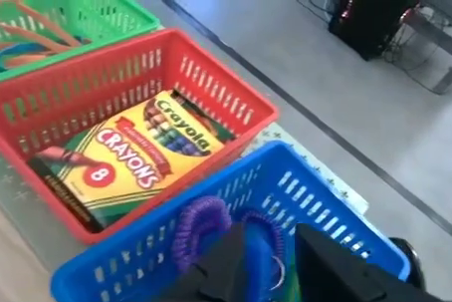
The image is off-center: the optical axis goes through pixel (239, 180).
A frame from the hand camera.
Q: Determine the vector, in centimeters, from the camera's origin to the purple coil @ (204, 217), with components along x right, y down, z forward.
A: (-2.1, 2.1, 16.5)
